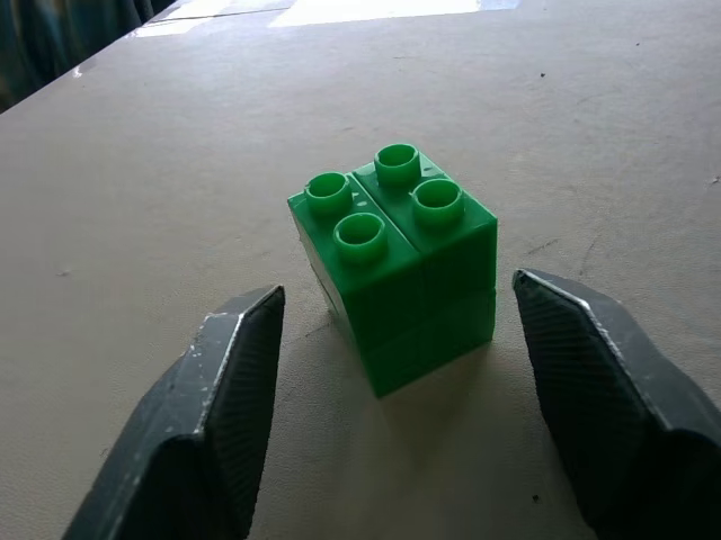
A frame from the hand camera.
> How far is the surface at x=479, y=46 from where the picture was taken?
The camera is 0.241 metres from the surface at x=479, y=46.
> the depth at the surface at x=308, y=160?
0.192 metres.
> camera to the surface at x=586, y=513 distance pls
The surface at x=586, y=513 sits about 0.071 metres away.
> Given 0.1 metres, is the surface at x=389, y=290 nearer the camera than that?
Yes.
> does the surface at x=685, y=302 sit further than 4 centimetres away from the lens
Yes.
